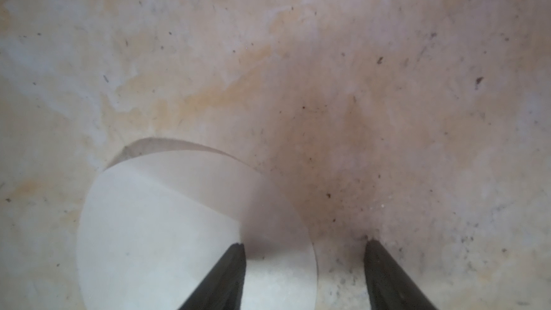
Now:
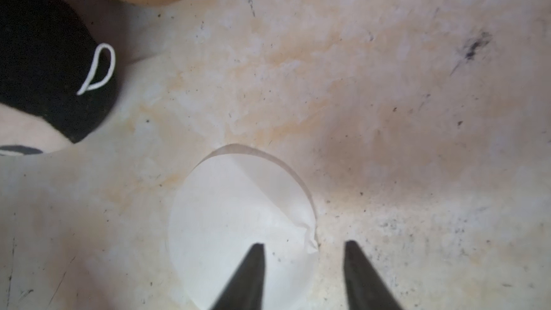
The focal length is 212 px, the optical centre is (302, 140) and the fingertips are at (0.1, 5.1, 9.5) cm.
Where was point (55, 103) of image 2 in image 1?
out of view
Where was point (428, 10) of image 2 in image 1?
out of view
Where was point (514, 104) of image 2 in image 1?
out of view
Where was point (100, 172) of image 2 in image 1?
out of view
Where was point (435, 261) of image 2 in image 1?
[431, 280]
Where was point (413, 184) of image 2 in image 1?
[405, 178]
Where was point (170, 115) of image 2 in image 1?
[2, 81]
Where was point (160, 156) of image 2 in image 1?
out of view
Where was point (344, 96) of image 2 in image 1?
[298, 40]
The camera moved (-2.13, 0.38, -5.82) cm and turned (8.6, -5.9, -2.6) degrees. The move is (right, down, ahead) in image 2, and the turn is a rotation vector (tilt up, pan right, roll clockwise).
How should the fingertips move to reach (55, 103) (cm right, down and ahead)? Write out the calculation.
In image 1: out of view, so can't triangulate
Depth by eye ~ 12.9 cm
Right of the camera ~ -15.1 cm
Down from the camera ~ -2.1 cm
Offset = (right, down, depth) - fingertips = (-15.1, -2.1, 12.9) - (0.1, 5.1, 9.5) = (-15.2, -7.2, 3.4) cm
Between the fingers? no
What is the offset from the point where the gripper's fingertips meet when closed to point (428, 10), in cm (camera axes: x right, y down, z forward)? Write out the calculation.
In image 1: out of view, so can't triangulate
Depth by eye ~ 14.6 cm
Right of the camera ~ 8.7 cm
Down from the camera ~ -8.4 cm
Offset = (right, down, depth) - fingertips = (8.7, -8.4, 14.6) - (0.1, 5.1, 9.5) = (8.6, -13.5, 5.1) cm
Between the fingers? no
